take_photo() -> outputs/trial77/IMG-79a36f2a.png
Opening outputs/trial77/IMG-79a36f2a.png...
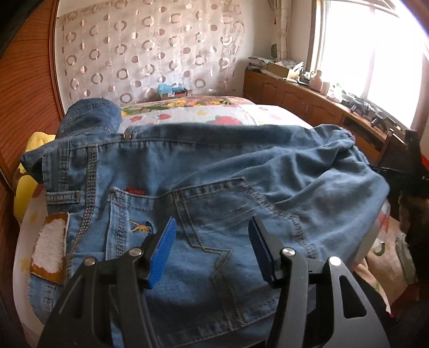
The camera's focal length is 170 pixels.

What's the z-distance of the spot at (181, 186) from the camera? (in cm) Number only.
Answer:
15.7
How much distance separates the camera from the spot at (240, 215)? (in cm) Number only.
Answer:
14.6
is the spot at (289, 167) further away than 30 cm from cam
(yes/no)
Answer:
No.
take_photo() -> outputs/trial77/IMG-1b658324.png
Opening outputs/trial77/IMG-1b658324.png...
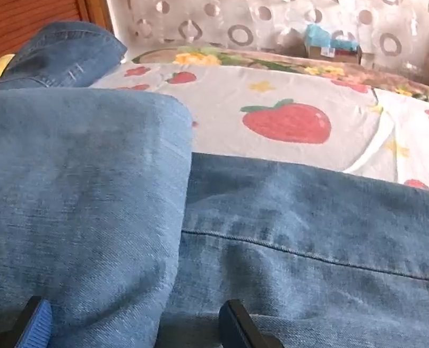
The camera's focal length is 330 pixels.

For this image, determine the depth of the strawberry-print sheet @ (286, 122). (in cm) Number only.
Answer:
27.2
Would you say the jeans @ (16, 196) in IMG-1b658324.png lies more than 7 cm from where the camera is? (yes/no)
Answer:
Yes.
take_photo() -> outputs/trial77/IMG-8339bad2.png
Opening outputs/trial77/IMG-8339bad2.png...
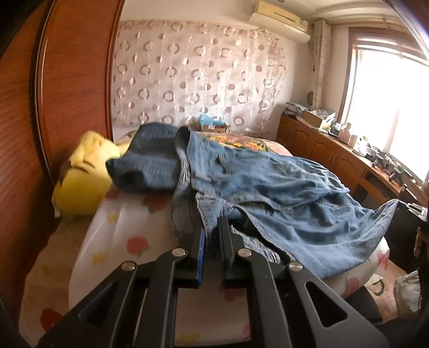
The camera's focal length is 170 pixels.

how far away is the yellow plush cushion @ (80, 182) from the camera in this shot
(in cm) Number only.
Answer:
39.2
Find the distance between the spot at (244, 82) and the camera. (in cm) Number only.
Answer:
183.4
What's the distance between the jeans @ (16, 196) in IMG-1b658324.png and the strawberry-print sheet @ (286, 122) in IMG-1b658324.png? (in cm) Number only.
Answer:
21.6
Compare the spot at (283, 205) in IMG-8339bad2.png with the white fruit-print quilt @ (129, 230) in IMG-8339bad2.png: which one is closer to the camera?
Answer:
white fruit-print quilt @ (129, 230) in IMG-8339bad2.png
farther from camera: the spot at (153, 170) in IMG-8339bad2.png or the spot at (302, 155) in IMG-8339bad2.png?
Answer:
spot at (302, 155) in IMG-8339bad2.png
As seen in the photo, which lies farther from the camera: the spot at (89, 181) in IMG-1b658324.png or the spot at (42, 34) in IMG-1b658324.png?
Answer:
spot at (42, 34) in IMG-1b658324.png
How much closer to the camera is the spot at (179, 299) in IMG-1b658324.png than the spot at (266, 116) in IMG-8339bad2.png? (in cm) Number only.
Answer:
197.4
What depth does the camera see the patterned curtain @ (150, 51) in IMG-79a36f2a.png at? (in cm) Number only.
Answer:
135.8
